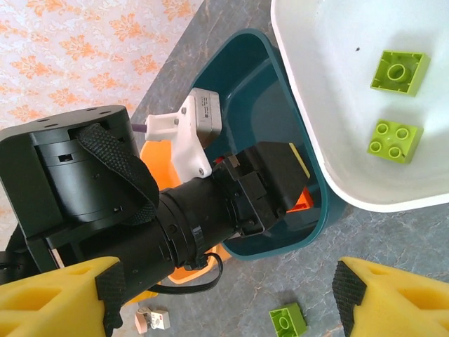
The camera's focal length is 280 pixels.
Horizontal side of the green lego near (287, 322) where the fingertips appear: left
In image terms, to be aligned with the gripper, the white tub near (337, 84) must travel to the left.
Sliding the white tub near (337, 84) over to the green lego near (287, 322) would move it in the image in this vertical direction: down.
